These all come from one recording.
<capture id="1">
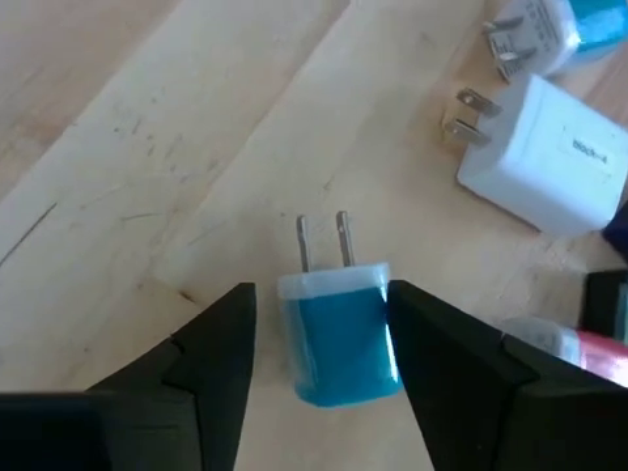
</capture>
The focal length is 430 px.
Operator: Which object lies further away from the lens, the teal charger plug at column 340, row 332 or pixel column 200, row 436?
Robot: teal charger plug at column 340, row 332
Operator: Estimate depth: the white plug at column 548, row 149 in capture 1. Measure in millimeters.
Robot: 138
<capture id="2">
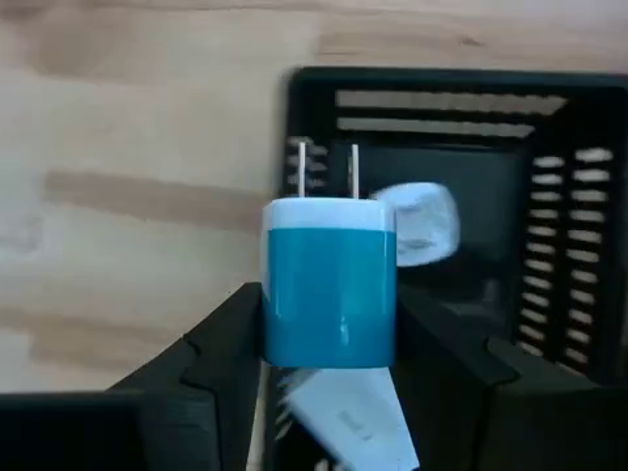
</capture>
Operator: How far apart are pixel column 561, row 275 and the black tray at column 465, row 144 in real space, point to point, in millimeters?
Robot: 65
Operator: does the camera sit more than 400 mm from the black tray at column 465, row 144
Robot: No.
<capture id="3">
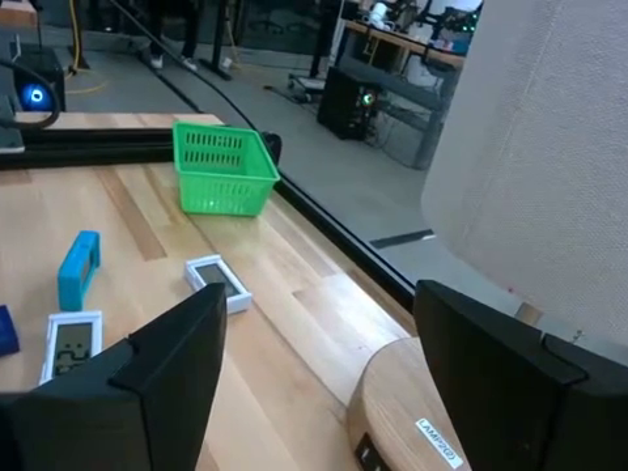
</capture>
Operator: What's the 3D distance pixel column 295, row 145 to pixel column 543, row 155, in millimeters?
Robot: 3031
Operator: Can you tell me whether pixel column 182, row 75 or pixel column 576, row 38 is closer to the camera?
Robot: pixel column 576, row 38
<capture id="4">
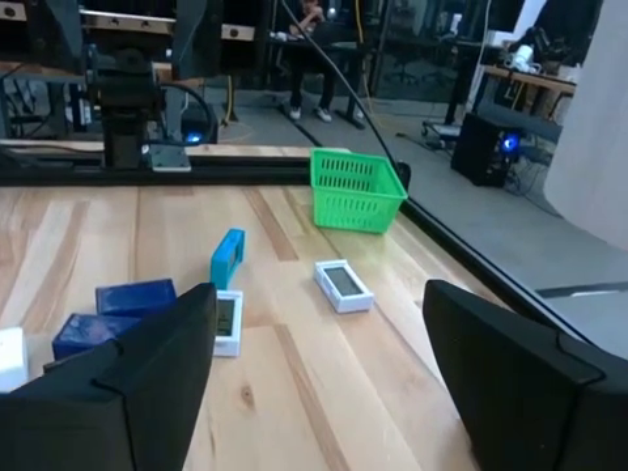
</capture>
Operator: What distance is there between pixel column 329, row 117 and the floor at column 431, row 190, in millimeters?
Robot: 1663
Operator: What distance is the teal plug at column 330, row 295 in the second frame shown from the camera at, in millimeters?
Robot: 88
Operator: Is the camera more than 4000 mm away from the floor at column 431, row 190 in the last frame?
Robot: No.
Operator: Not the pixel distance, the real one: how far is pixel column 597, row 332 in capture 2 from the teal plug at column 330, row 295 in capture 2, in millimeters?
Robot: 105
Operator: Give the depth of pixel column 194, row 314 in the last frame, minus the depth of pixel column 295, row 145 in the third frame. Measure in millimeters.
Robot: -3018
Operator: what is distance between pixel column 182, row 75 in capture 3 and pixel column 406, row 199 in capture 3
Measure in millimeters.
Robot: 2377
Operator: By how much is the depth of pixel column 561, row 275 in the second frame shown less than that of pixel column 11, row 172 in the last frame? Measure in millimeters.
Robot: 339
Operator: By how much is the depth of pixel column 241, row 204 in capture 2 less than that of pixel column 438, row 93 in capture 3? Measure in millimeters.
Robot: 3118
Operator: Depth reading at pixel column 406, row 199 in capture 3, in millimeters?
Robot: 2769
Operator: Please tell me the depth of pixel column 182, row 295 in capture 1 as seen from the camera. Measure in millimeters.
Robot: 128
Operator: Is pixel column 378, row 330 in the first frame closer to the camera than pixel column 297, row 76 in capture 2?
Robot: Yes.
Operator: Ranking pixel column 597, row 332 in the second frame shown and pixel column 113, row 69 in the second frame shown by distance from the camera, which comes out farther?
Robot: pixel column 113, row 69 in the second frame shown
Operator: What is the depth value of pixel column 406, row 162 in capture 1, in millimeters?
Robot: 156
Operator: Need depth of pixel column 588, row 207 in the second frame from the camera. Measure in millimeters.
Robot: 150
